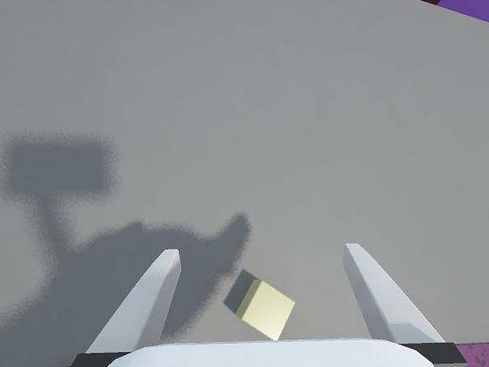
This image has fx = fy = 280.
(1) Does reaching the surface at (473, 128) mean moving the hand left or right?
[A] left
[B] right
Solution: B
(2) From the jaws, how far left or right is the cube at (265, 309)? (Unit: centimetres)
Solution: right: 0.4 cm
(3) Does the surface at (21, 222) lie on the left-hand or right-hand side of the gripper?
[A] left
[B] right
Solution: A
(4) how far till the fingertips are even with the cube at (265, 309)
[A] 2.5 cm
[B] 4.3 cm
Solution: A
(5) Give the distance from the end effector fingertips to the surface at (430, 233).
[A] 18.7 cm
[B] 49.0 cm
[C] 30.3 cm
[D] 79.3 cm
Solution: A
